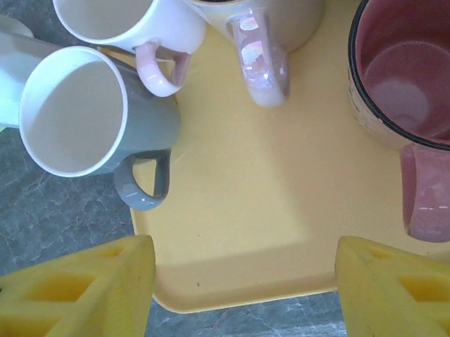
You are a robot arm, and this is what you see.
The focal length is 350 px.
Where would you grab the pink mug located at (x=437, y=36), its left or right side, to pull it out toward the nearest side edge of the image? right
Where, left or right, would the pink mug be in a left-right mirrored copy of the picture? left
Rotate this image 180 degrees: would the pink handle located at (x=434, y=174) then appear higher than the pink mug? yes
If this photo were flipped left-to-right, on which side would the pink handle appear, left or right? left
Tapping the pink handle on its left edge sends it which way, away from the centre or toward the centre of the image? away from the centre
